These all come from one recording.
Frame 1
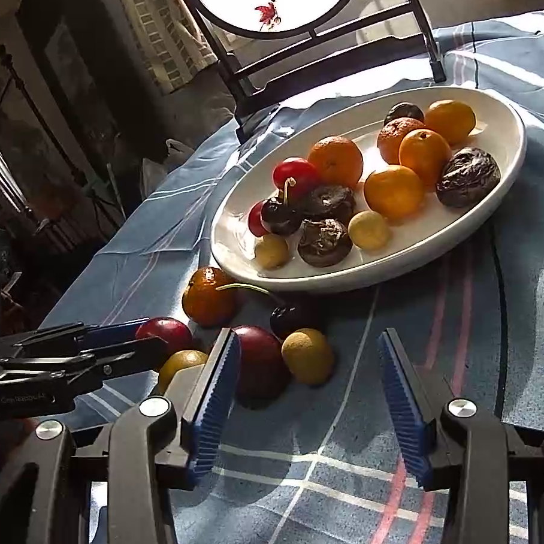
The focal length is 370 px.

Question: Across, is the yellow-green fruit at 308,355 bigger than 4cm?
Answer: No.

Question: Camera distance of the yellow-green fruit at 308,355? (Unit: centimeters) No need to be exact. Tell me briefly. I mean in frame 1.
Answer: The camera is 17cm from the yellow-green fruit at 308,355.

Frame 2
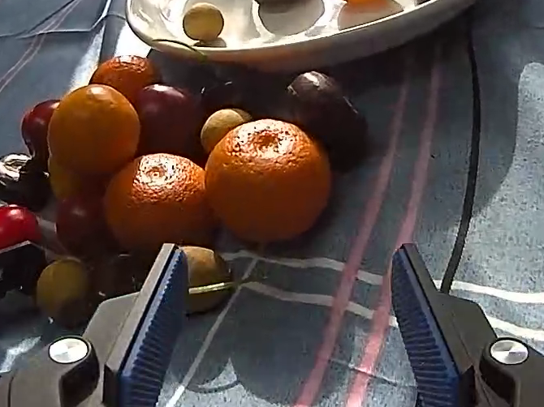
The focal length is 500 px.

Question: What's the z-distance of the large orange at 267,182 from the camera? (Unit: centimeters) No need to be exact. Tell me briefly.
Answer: The camera is 16cm from the large orange at 267,182.

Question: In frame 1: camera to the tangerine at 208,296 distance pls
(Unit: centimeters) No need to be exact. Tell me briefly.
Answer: I'd estimate 24cm.

